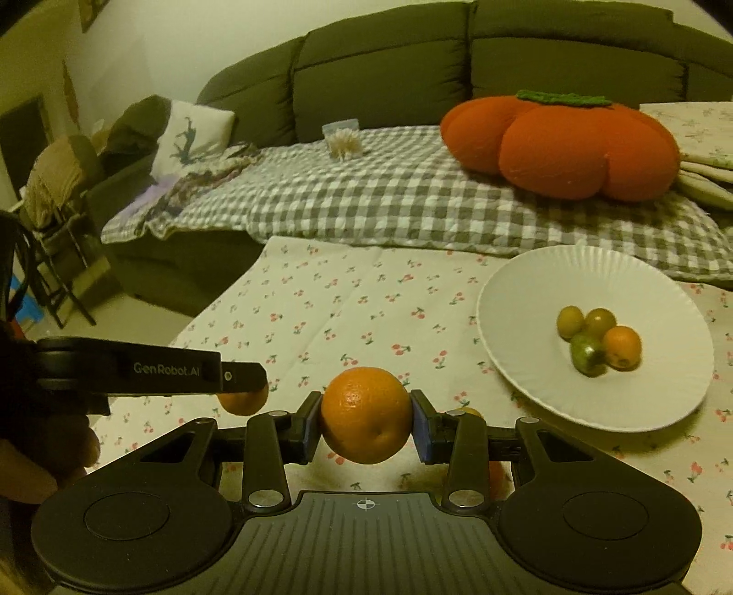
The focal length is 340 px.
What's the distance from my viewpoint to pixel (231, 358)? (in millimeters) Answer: The camera is 337 millimeters from pixel (231, 358).
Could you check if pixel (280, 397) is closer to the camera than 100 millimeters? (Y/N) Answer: N
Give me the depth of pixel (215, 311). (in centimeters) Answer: 41.0 centimeters.
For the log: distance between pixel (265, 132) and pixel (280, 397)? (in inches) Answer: I'd say 41.1 inches.
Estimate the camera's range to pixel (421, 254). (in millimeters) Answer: Looks like 405 millimeters.
